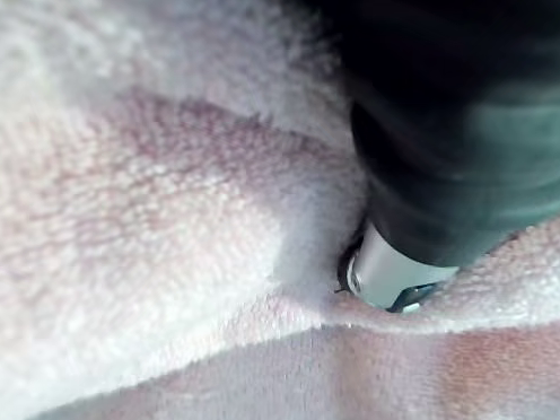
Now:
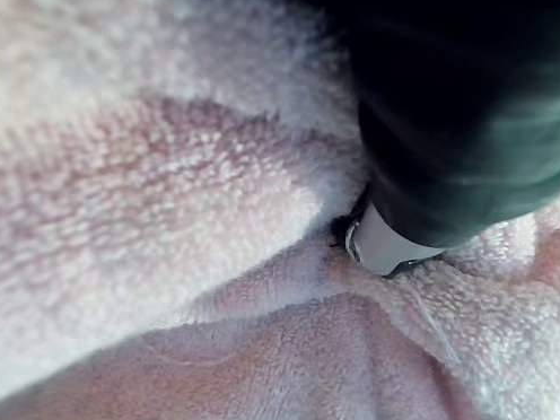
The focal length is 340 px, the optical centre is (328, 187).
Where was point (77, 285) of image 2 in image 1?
moved
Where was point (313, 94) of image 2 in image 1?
moved
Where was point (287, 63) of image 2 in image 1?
moved
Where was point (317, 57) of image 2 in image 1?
moved
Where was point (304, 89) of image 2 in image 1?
moved
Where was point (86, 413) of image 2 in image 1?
out of view
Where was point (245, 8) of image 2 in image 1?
moved
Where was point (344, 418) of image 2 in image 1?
out of view
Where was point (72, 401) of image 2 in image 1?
out of view
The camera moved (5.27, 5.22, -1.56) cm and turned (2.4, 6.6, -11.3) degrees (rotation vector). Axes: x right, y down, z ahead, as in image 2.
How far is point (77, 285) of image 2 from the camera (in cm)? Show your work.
Match in image 1: it moved, so can't triangulate
Depth by eye ≈ 7.0 cm
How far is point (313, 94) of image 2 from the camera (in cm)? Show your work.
Match in image 1: it moved, so can't triangulate
Depth by eye ≈ 7.0 cm
